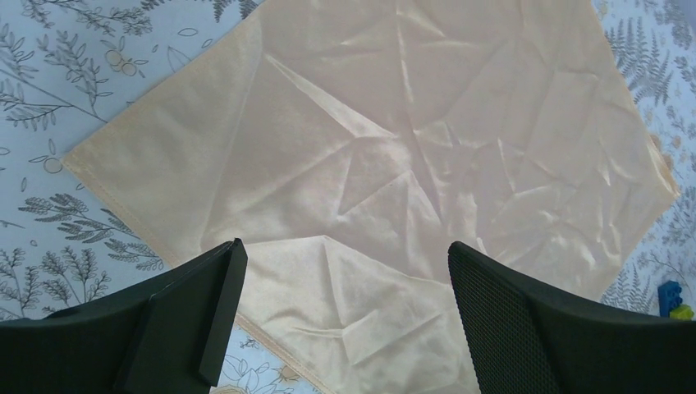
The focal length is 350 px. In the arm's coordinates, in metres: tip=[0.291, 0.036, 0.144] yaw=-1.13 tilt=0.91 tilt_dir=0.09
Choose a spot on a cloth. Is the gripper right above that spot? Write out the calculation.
Cloth: pixel (397, 129)
Where the gripper would land: (277, 219)
Gap right in the image ≈ 0.104 m
Gap up in the image ≈ 0.076 m
Image right, in the arm's axes = (cos(yaw), sin(yaw)) = (cos(-1.13), sin(-1.13)) = (0.427, -0.904)
Image up, in the arm's axes = (-sin(yaw), cos(yaw)) = (0.904, 0.427)
Move = gap right × image right + gap up × image up = 0.104 × (0.427, -0.904) + 0.076 × (0.904, 0.427) = (0.113, -0.062) m
Goal = tip + move = (0.291, 0.036) + (0.113, -0.062) = (0.404, -0.026) m
Length of the move = √(0.113² + (-0.062)²) = 0.129 m
Lined up (within 0.02 m)? 0.129 ≥ 0.02, so no
